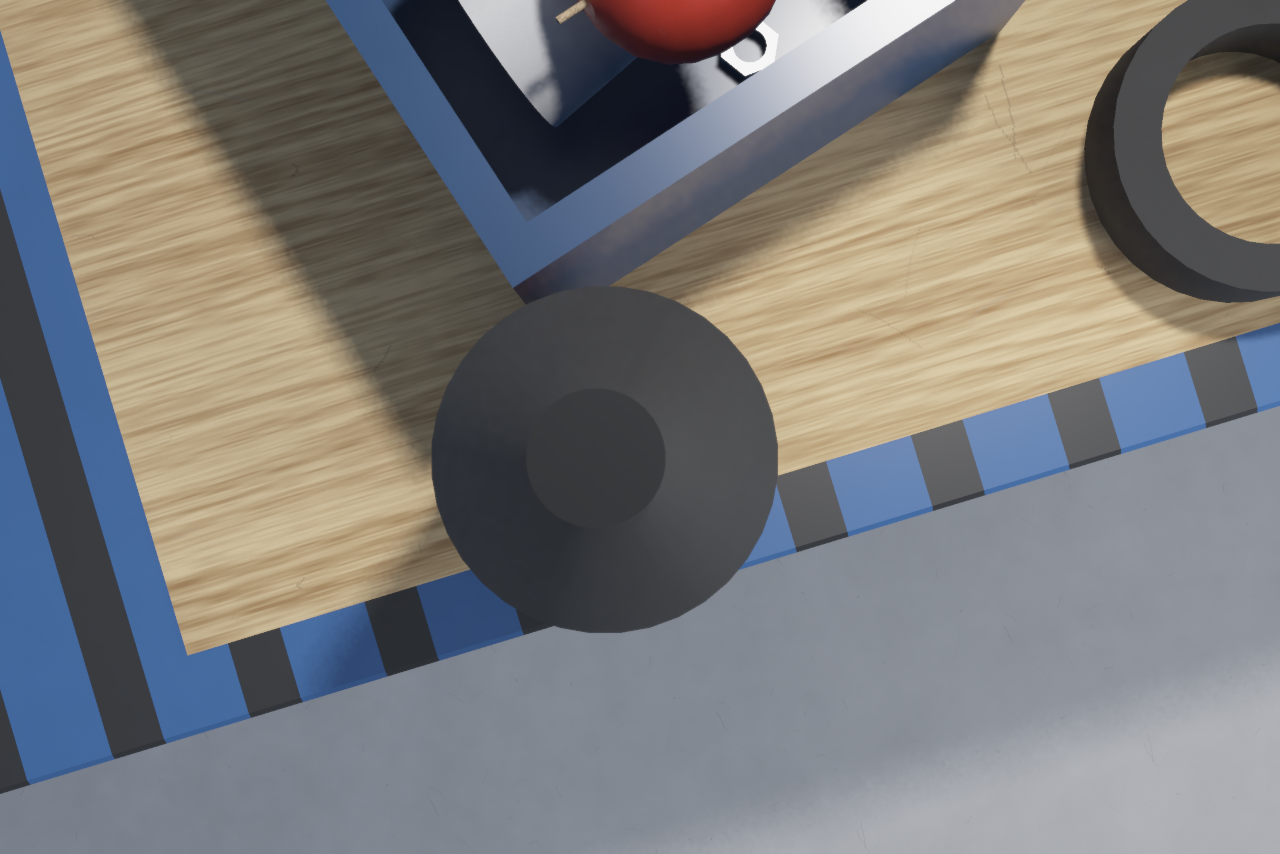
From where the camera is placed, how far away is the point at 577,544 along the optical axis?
0.472 metres

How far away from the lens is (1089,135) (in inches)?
29.27

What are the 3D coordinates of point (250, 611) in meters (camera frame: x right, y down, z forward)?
(-0.143, 0.068, 0.749)

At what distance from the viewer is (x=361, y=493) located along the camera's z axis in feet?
2.460

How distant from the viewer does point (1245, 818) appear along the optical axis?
158.6 cm

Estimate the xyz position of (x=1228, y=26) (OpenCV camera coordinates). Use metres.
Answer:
(0.202, -0.138, 0.703)

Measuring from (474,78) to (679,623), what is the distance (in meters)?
0.893

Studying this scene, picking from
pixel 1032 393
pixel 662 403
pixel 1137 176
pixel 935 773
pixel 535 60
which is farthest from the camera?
pixel 935 773

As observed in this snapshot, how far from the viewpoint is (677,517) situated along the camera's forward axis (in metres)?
0.476

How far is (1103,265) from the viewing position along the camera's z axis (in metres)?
0.750

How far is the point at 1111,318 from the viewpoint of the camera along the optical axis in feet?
2.458

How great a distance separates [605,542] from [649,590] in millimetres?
32

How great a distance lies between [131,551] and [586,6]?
0.914ft

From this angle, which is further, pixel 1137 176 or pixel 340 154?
pixel 340 154

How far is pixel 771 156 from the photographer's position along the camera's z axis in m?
0.673

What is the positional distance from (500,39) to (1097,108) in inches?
8.93

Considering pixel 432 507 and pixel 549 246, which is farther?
pixel 432 507
